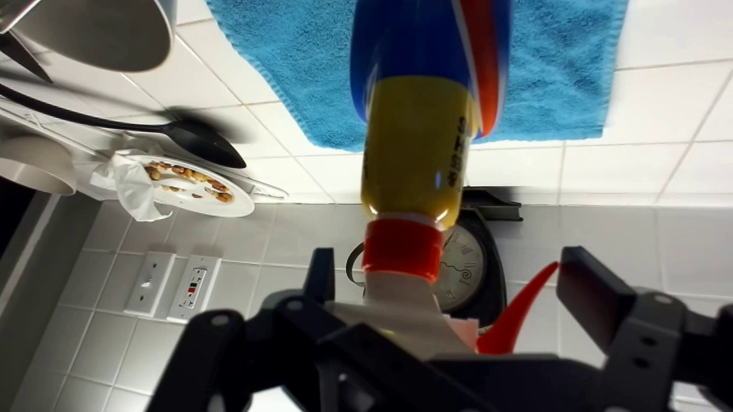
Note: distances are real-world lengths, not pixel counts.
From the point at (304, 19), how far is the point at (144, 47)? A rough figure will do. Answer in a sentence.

A straight line from the point at (304, 19) to the point at (144, 47) would be 13 cm long.

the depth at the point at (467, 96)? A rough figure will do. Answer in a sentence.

The distance from the camera to the point at (467, 96) is 17 cm.

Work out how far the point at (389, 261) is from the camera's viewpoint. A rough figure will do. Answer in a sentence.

The camera sees the point at (389, 261) at a depth of 16 cm.

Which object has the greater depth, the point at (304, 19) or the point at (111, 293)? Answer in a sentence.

Of the two, the point at (304, 19) and the point at (111, 293), the farther is the point at (111, 293).

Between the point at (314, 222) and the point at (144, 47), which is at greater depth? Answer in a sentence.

Comparing the point at (144, 47) and the point at (314, 222), the more distant object is the point at (314, 222).

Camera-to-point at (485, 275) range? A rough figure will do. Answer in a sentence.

The point at (485, 275) appears at a camera distance of 54 cm.

